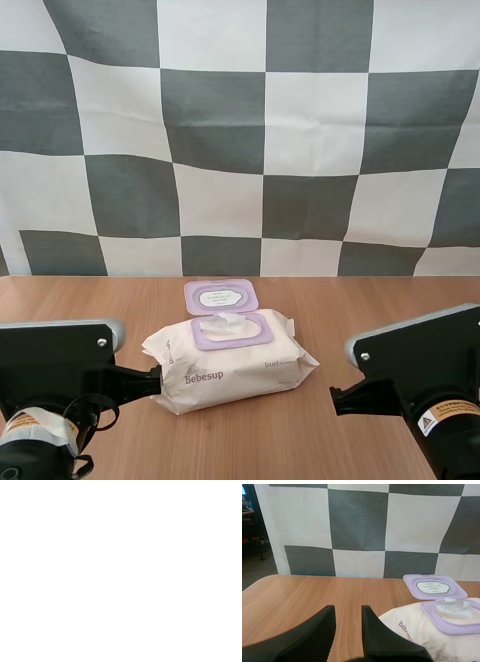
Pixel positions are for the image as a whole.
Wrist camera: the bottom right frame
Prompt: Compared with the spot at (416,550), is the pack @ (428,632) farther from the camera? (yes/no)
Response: No

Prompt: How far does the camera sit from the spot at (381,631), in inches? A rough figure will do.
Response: 3 in

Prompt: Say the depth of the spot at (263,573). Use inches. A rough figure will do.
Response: 82 in

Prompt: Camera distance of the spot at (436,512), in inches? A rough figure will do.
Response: 13 in

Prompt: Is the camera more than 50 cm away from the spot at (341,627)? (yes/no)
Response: No

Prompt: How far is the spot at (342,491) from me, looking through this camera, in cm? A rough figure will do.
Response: 35 cm

